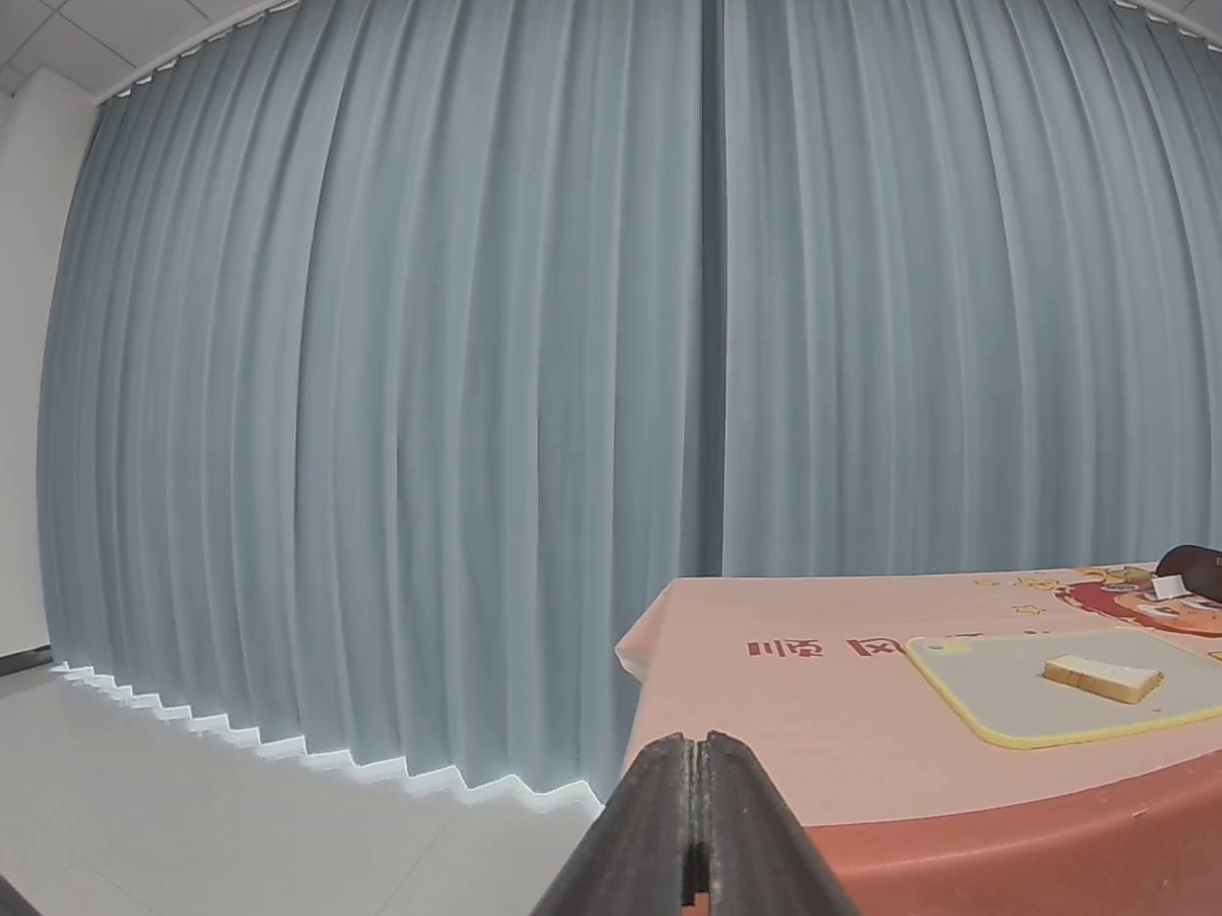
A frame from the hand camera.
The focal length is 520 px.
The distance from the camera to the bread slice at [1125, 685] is twenty-seven centimetres.
